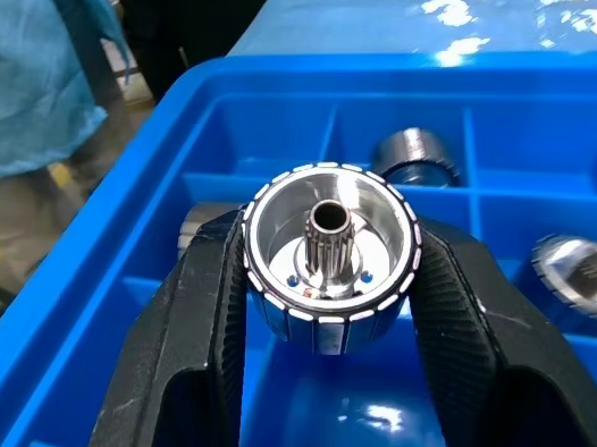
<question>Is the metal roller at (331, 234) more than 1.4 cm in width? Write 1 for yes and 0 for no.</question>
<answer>1</answer>
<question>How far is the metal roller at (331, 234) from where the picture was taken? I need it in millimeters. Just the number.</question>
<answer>77</answer>
